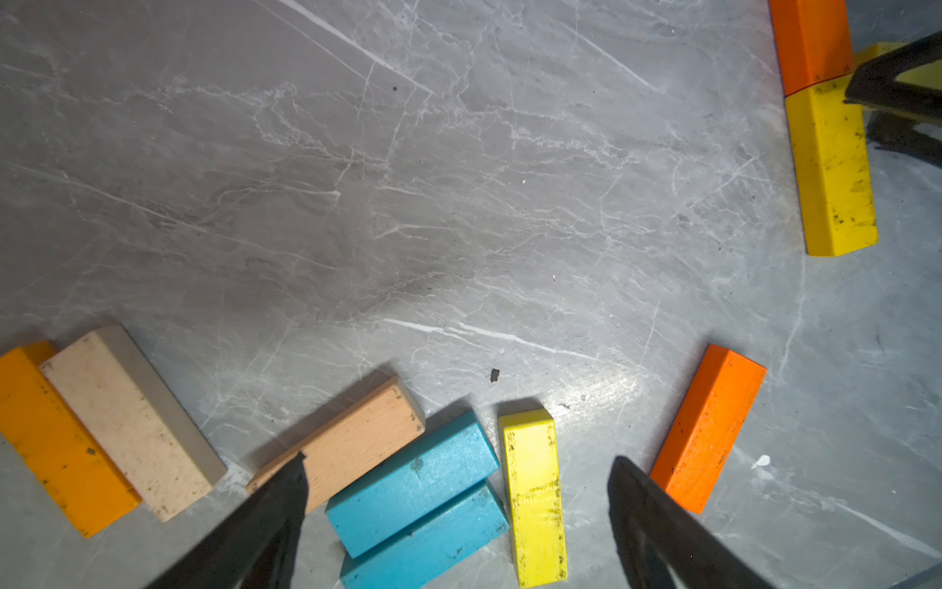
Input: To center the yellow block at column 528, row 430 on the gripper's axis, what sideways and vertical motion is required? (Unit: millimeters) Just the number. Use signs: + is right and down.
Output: [36, 55]
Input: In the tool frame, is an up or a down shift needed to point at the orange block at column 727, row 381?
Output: down
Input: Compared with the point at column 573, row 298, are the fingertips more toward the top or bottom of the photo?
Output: bottom
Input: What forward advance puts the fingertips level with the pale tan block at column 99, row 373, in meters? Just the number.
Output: 0.057
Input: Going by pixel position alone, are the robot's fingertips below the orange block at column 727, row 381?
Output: yes
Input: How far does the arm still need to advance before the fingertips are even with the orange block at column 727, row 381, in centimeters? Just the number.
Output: 8.3
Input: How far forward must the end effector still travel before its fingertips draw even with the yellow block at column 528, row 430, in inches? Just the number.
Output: 2.5
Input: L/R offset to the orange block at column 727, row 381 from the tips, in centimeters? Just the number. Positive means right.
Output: 15.3
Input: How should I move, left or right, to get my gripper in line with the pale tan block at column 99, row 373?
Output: left
